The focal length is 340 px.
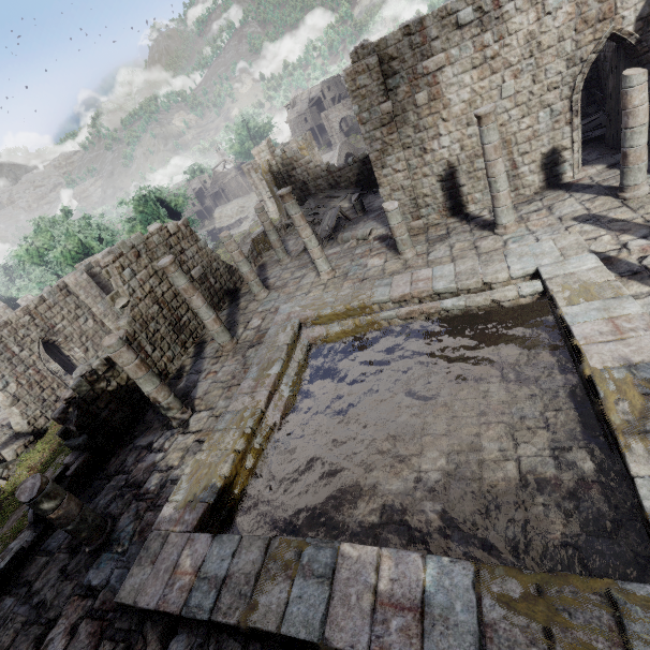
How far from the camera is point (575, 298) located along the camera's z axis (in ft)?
24.4

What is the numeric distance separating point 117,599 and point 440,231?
14.4 meters

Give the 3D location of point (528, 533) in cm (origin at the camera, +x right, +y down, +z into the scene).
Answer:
(301, 308, 509)

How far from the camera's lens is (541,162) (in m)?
12.6

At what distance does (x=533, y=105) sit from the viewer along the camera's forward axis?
457 inches

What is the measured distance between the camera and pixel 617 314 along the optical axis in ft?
21.7

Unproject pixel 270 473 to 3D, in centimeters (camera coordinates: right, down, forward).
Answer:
(-127, 349, 819)

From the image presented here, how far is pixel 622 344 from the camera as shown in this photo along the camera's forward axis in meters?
6.08

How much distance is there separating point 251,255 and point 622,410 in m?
18.4

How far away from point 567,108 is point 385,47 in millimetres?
6562

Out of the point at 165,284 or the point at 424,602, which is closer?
the point at 424,602

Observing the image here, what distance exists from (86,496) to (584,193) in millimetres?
18322

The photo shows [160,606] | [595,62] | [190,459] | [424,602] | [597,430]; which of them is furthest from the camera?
[595,62]

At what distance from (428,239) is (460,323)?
18.0 feet

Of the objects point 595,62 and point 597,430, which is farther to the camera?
point 595,62

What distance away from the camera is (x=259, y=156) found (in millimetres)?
24244

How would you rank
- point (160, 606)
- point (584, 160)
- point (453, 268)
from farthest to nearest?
point (584, 160), point (453, 268), point (160, 606)

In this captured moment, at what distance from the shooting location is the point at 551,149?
1224 centimetres

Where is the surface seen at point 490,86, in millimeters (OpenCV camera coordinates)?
(5705, -8230, 11558)

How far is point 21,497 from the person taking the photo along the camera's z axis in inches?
293

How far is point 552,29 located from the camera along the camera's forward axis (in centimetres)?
1035

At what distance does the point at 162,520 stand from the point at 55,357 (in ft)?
66.5

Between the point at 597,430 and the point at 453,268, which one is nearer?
the point at 597,430
